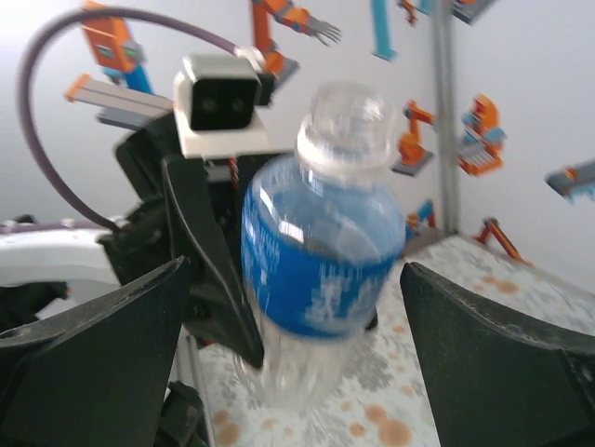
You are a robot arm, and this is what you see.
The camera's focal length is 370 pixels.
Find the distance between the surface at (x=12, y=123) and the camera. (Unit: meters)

approx. 0.593m

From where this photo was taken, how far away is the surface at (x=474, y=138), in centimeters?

approx. 85.2cm

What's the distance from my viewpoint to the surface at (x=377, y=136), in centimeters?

approx. 11.7cm

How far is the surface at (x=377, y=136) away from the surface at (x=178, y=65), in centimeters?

approx. 64.1cm

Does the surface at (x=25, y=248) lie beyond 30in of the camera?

no

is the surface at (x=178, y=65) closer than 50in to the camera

yes

